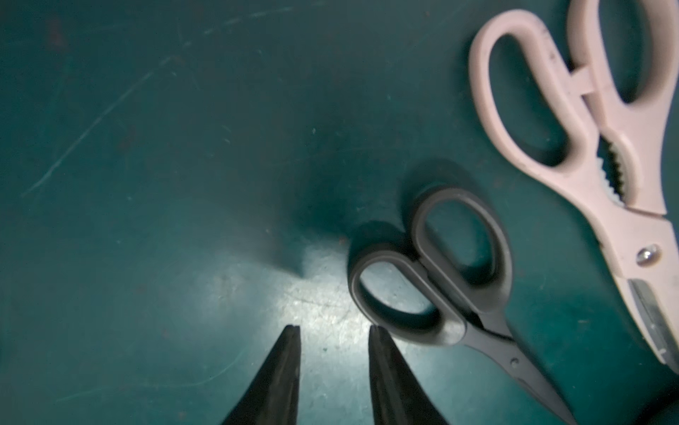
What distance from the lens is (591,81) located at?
0.304 ft

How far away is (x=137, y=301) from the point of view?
0.113 metres

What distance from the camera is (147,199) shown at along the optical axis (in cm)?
10.1

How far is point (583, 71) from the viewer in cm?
9.2

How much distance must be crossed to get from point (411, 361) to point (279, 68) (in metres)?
0.146

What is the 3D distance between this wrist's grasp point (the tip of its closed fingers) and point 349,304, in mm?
24

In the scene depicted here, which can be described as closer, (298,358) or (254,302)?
(298,358)

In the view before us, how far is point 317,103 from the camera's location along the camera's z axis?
0.094 metres

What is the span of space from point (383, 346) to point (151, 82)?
123 millimetres

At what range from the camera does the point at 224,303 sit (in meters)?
0.115

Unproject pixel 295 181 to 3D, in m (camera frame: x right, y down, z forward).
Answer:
(-0.018, -0.010, 0.101)

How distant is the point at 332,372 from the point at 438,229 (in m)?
0.090

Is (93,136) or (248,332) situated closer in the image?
(93,136)

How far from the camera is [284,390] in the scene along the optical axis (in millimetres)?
66

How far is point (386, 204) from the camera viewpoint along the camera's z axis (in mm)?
107

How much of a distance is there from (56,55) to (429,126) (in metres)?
0.144

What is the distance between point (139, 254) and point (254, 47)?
0.097 m

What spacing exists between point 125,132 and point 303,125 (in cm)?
7.0

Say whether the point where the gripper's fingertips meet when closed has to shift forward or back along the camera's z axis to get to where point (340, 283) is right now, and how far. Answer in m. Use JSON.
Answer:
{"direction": "forward", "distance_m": 0.020}

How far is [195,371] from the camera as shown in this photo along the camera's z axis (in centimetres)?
12.4

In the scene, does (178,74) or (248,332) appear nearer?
(178,74)

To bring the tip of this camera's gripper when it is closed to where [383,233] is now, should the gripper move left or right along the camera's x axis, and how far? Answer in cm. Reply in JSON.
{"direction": "right", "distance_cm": 2.2}

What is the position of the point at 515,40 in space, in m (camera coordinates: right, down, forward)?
(0.071, -0.062, 0.094)

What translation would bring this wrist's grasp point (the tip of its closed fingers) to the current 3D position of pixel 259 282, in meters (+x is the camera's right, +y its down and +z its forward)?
(-0.037, -0.017, 0.017)

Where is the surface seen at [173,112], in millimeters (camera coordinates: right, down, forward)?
(-63, -34, 93)
